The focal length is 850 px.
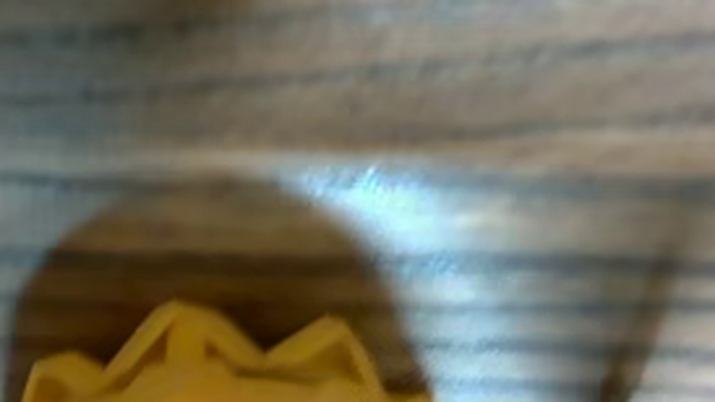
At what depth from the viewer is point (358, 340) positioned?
0.304 ft

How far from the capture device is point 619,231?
0.288 feet

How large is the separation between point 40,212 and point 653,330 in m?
0.065

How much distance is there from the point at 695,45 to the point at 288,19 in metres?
0.034

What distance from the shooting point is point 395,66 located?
0.237ft

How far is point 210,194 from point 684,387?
0.196 ft

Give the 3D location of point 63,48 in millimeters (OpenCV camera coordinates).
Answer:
(-24, -12, 66)

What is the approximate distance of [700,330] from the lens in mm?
99

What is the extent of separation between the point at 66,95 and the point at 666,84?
0.167ft

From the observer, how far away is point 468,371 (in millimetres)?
98

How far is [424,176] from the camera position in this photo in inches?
3.15

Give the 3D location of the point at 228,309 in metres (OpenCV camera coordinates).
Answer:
(-0.013, 0.011, 0.087)

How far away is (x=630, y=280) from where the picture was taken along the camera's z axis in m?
0.092

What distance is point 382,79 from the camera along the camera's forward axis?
73 millimetres

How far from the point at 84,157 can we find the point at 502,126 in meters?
0.037

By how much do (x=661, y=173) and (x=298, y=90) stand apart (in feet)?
0.115

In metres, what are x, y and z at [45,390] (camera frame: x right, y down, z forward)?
(-0.033, 0.020, 0.086)

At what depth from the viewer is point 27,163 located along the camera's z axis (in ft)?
0.236
